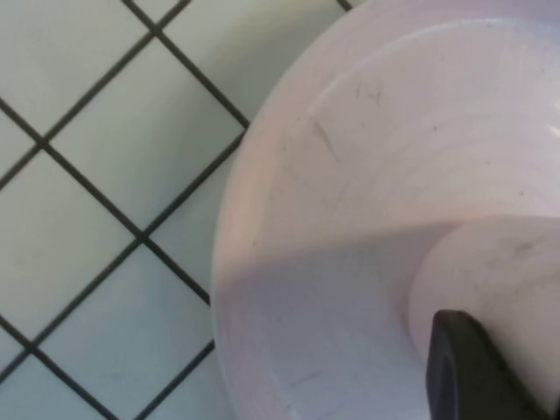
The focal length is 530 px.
### What's the z-distance of the plate near [351, 175] from the camera?
18.2 cm

### Could you estimate how far point [87, 177] is from the camera?
17.7 cm

### How far does the camera sit from point [91, 233]?
17.8 cm

### Looking at this photo, what's the depth of point [24, 24]?
17.1 cm

### Give me the range from the camera to point [358, 24].
17.7 cm

### Compute the depth of point [502, 157] in camera coordinates.
18.9 cm

### Is point [21, 374] at less than 30 cm from the camera? Reply YES or NO.
YES

